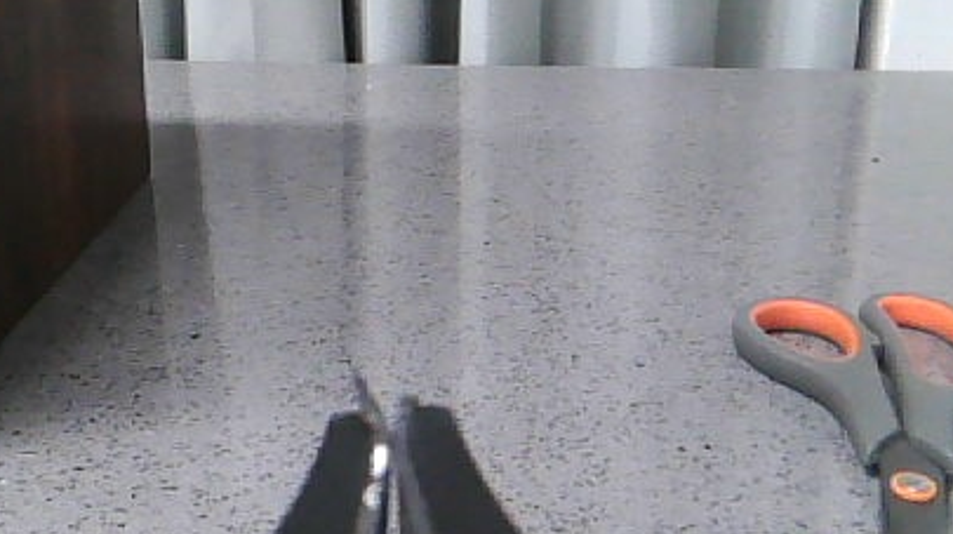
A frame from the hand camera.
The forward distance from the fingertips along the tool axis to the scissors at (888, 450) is 16.3 centimetres.
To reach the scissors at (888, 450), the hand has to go right.
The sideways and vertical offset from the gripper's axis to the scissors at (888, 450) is 13.4 centimetres right and 10.5 centimetres down.
